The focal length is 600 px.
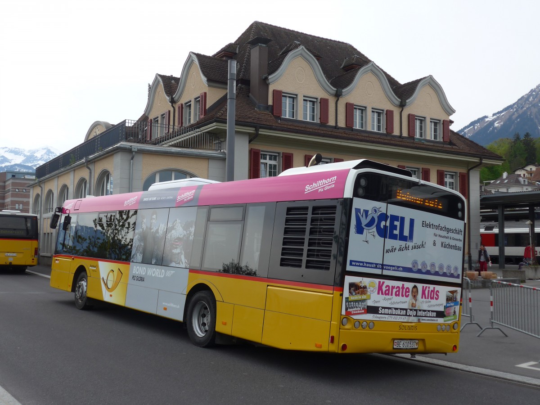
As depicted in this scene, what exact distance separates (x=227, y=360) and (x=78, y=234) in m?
7.64

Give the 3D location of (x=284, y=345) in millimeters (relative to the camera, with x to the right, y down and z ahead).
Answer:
(186, 1878, 7820)

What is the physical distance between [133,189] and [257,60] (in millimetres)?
9310

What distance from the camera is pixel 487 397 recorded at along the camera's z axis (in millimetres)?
6945

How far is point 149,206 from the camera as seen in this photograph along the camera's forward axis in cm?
1197

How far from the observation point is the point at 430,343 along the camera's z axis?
8.23m

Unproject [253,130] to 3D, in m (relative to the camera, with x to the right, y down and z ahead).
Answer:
(-0.74, -3.15, 26.23)

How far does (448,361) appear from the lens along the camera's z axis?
9.25 meters

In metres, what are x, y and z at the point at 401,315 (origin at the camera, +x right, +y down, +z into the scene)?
(1.73, 1.48, 7.86)

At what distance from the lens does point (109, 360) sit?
26.9 ft

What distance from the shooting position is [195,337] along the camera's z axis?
32.2 ft

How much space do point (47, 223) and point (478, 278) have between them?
88.5 feet

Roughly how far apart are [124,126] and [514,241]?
37078 millimetres

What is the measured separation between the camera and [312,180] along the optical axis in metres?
8.09

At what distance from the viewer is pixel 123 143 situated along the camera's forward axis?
23.7m

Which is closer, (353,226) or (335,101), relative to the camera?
(353,226)

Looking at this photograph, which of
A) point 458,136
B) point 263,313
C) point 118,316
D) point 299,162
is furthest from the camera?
point 458,136

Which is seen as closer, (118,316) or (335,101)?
(118,316)

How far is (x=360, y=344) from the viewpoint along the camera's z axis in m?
7.38

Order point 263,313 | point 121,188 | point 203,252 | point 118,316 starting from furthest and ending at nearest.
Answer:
1. point 121,188
2. point 118,316
3. point 203,252
4. point 263,313

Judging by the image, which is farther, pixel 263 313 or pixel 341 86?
pixel 341 86

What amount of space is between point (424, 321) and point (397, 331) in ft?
1.97

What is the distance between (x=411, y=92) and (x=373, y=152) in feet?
16.8
